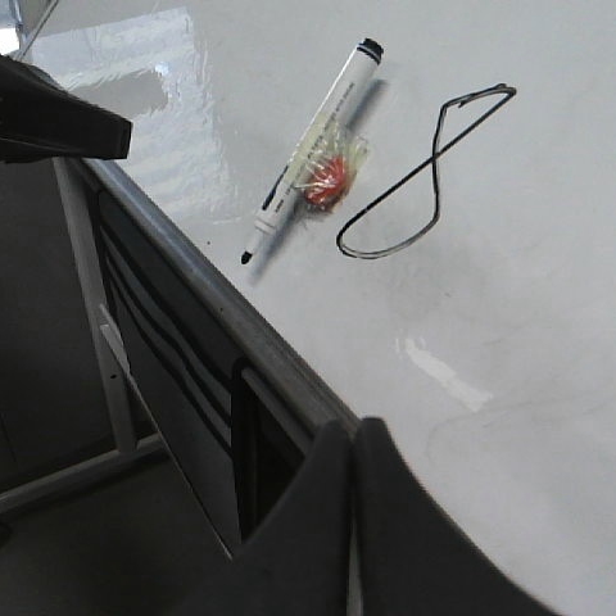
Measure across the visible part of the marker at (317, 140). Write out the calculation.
Real size ≈ 13.6 cm
Opposite edges: (245, 263), (376, 42)
Size in the image = √((376 - 245)² + (263 - 42)²) = 257 px
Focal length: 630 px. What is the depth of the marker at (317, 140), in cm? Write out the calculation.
Depth = focal length · real size / size in the image = 630 · 13.6 / 257 = 33.3 cm
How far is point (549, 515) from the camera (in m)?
0.221
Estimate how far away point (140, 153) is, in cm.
51.5
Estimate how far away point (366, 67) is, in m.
0.332
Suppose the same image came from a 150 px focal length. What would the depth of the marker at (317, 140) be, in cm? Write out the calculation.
Depth = focal length · real size / size in the image = 150 · 13.6 / 257 = 7.9 cm
